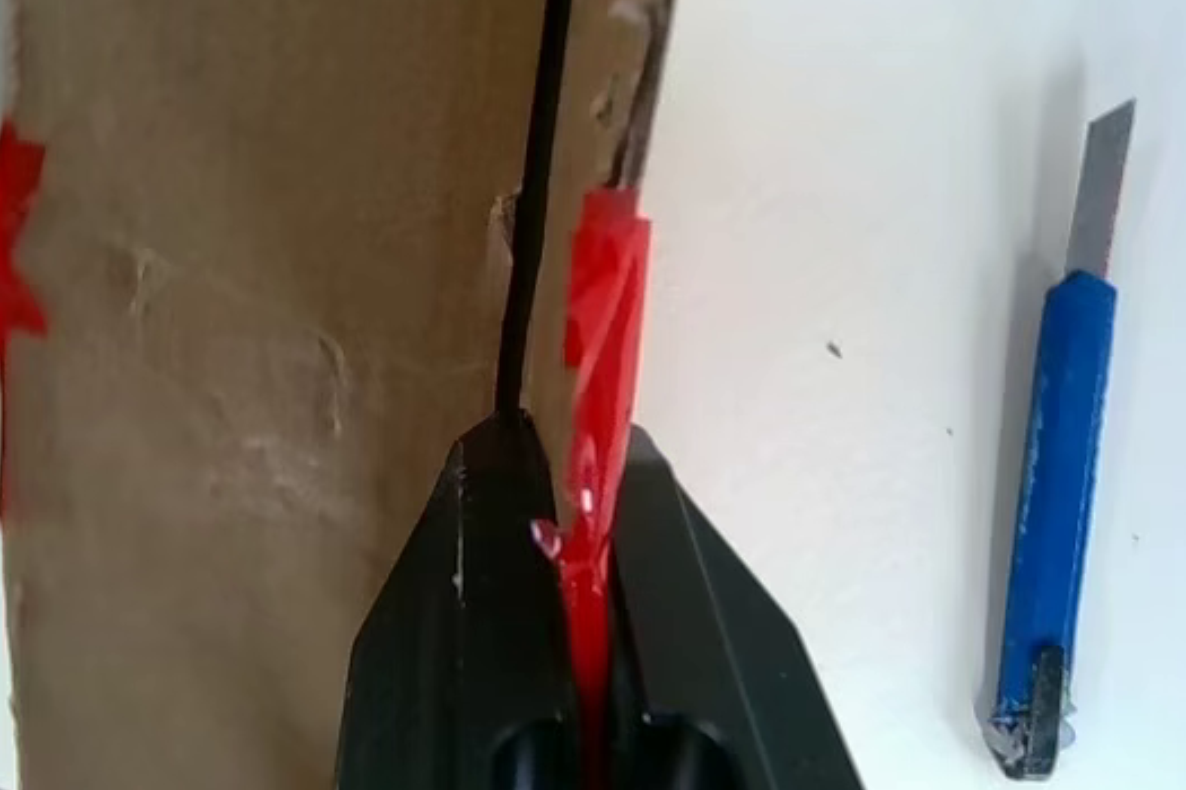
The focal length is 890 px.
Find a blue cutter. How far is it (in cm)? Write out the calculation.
Location: (1028, 730)
Edges: (1024, 776), (1093, 121)
Span in the image = √((1093 - 1024)² + (776 - 121)²) = 659 px
Real span ≈ 13.2 cm
Depth = focal length × real span / span in the image = 890 × 13.2 / 659 = 17.8 cm
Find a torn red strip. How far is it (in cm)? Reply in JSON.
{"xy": [5, 283], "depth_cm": 11.4}
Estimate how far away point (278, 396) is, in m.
0.107
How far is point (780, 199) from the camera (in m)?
0.179
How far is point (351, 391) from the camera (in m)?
0.105
